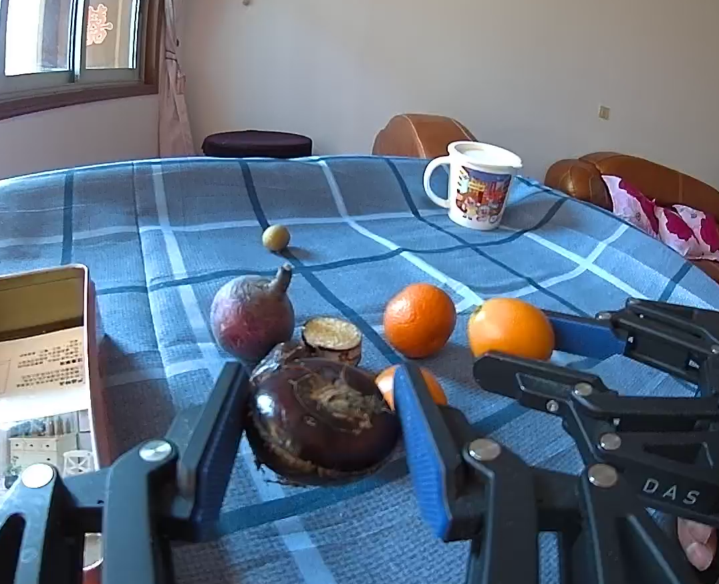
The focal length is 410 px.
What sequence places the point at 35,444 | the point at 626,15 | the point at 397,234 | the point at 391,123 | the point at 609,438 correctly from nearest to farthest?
the point at 609,438
the point at 35,444
the point at 397,234
the point at 391,123
the point at 626,15

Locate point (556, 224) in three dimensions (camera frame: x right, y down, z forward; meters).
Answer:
(0.269, -0.087, 0.503)

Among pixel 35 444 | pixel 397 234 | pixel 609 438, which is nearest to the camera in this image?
pixel 609 438

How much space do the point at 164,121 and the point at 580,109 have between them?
9.004 feet

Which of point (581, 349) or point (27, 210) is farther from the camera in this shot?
point (27, 210)

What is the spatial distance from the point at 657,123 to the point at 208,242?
11.256 feet

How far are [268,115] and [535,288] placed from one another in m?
2.40

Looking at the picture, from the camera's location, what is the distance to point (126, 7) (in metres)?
1.57

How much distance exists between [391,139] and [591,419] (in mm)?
1753

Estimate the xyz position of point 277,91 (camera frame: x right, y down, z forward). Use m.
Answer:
(-0.494, -1.250, 2.301)

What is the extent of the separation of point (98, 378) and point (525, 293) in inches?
13.73

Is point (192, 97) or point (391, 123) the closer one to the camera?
point (391, 123)

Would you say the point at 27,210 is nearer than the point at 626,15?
Yes

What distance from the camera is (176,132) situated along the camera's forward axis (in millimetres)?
2113

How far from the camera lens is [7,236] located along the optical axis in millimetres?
286

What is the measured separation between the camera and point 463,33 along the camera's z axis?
6.982 ft

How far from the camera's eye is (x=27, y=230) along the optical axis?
301 mm

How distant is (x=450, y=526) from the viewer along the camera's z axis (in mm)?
68

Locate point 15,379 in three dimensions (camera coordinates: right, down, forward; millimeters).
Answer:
(-199, 56, 172)

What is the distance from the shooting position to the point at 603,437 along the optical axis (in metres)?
0.11

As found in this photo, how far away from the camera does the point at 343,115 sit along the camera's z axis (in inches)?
94.26

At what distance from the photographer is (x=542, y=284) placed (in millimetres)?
388

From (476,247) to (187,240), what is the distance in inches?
12.29
